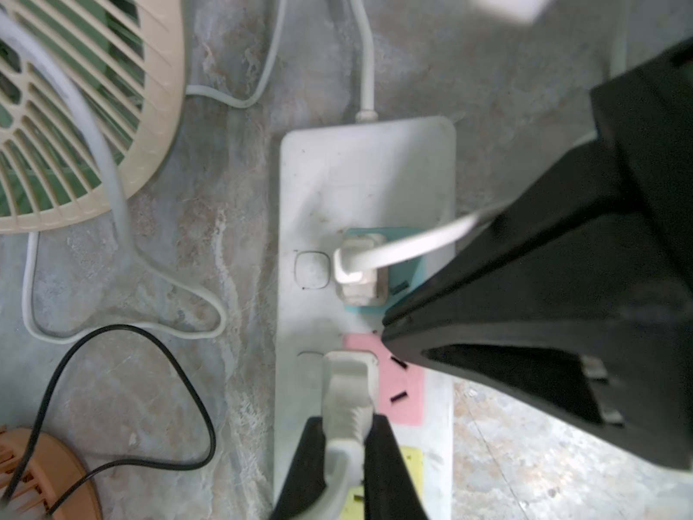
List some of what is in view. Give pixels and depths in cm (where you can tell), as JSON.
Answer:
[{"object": "white plug", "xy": [348, 382]}, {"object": "power strip", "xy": [363, 180], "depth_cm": 12.3}]

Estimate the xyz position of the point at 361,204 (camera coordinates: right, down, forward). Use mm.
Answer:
(7, -22, 123)

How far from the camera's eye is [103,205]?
0.16 meters

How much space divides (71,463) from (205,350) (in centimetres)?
11.7

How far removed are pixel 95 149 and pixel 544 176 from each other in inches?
6.70

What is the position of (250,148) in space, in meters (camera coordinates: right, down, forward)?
(-0.054, -0.059, 0.166)

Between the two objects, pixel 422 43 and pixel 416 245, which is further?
pixel 422 43

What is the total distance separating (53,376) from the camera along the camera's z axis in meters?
0.19

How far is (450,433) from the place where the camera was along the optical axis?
0.12m

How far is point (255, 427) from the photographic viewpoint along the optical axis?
0.17m

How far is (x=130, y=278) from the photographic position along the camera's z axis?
0.18 meters

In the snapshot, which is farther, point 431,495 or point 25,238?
point 25,238

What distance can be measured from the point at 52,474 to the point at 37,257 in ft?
0.43

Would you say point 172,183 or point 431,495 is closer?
point 431,495

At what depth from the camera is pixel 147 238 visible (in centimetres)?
18.2

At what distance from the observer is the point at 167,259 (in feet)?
0.59

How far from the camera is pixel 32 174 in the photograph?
0.520 feet

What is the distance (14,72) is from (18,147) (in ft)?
0.13
